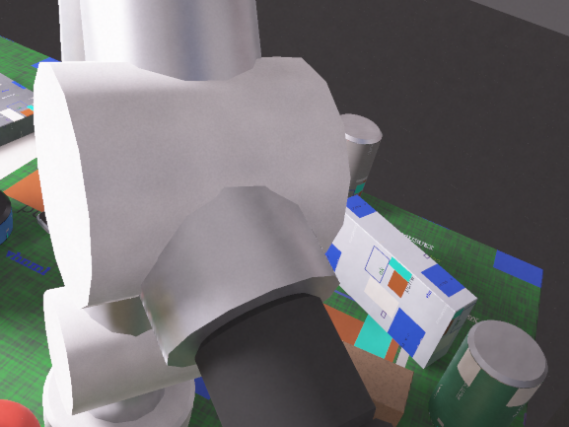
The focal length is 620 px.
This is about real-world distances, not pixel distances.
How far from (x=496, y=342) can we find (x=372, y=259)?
16.5cm

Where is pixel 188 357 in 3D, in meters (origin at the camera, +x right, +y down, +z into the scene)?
(-0.036, 0.054, 0.233)

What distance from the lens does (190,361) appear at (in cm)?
24.1

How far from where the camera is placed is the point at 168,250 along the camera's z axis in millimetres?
214

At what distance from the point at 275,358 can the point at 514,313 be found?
0.614m

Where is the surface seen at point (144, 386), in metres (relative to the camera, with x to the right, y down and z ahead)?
(-0.102, 0.126, 0.457)

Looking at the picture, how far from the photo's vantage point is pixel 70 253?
235mm

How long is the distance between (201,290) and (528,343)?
43.4 cm

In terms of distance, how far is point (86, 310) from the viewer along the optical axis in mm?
434

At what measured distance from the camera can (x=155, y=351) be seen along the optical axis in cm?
44.7

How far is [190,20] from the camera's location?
0.227 meters

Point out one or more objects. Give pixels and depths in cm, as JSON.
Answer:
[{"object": "box", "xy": [398, 283], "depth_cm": 64.0}]

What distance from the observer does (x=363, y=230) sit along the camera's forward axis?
661 mm

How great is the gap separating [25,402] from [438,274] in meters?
0.401

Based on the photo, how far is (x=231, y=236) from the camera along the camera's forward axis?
0.210 m
